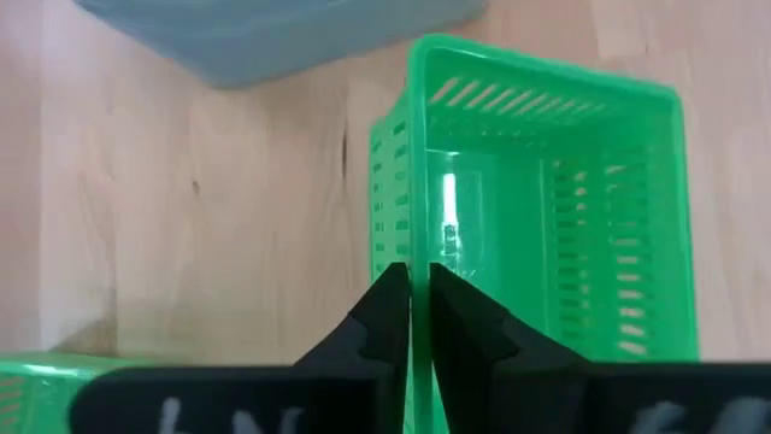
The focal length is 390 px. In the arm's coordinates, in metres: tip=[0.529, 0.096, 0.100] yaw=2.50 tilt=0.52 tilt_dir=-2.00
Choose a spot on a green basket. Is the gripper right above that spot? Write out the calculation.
Green basket: pixel (528, 192)
Where the gripper would land: (426, 279)
Error right in the picture ≈ 0.052 m
Error up in the picture ≈ 0.044 m
Picture right, in the arm's axes = (cos(yaw), sin(yaw)) = (cos(2.50), sin(2.50)) = (-0.801, 0.598)
Picture up, in the arm's axes = (-sin(yaw), cos(yaw)) = (-0.598, -0.801)
Move = error right × picture right + error up × picture up = 0.052 × (-0.801, 0.598) + 0.044 × (-0.598, -0.801) = (-0.068, -0.004) m
Target = tip + move = (0.529, 0.096) + (-0.068, -0.004) = (0.461, 0.092) m
Distance to move = √((-0.068)² + (-0.004)²) = 0.068 m
Lined up (within 0.02 m)? 0.068 ≥ 0.02, so no
